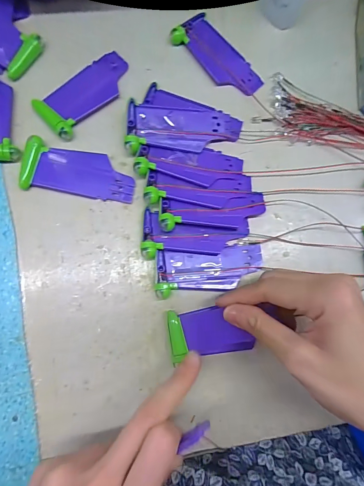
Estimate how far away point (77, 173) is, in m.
0.244
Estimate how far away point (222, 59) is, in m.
0.274
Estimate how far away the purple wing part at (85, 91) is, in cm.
25.9
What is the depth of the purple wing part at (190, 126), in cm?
26.1
